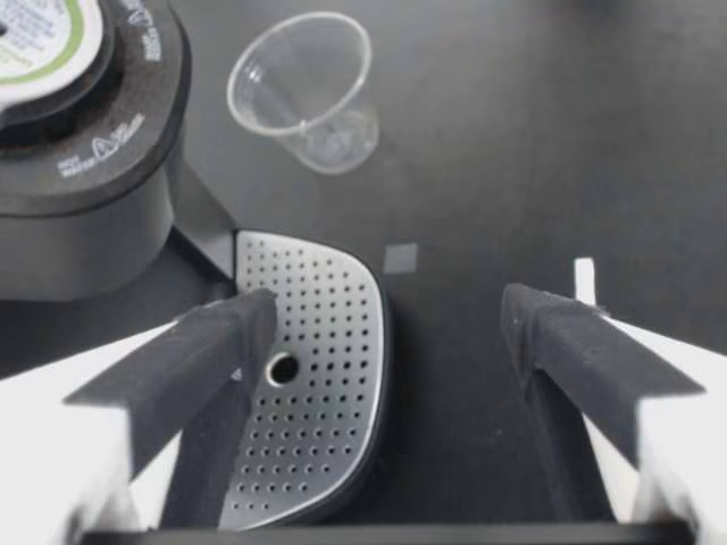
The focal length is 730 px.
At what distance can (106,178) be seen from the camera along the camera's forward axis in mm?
185

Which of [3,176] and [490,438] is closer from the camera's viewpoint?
[3,176]

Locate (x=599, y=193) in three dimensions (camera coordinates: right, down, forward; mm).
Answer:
(118, -42, 403)

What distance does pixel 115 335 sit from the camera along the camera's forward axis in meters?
0.341

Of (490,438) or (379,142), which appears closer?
(490,438)

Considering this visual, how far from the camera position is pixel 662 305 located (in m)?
0.364

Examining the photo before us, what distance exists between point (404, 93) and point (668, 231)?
0.196 m

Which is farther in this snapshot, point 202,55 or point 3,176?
point 202,55

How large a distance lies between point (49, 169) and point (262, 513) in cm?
23.5

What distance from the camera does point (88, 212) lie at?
0.614 feet

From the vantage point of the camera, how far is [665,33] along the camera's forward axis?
1.428 ft

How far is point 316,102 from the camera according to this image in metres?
0.490

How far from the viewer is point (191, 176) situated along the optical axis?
0.417 m

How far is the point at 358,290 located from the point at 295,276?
42 millimetres

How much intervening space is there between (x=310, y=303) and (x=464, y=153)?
0.133 meters

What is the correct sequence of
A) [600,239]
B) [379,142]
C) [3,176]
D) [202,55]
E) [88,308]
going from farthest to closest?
[202,55], [379,142], [600,239], [88,308], [3,176]

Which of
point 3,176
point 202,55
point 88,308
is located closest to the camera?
point 3,176

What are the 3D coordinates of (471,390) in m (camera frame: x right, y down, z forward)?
(0.045, 0.063, 0.376)

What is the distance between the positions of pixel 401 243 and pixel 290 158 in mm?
115

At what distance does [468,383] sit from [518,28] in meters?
0.241

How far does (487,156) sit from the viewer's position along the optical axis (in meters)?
0.438

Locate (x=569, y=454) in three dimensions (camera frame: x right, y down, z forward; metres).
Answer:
(0.025, 0.026, 0.101)

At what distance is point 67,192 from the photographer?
7.12 inches
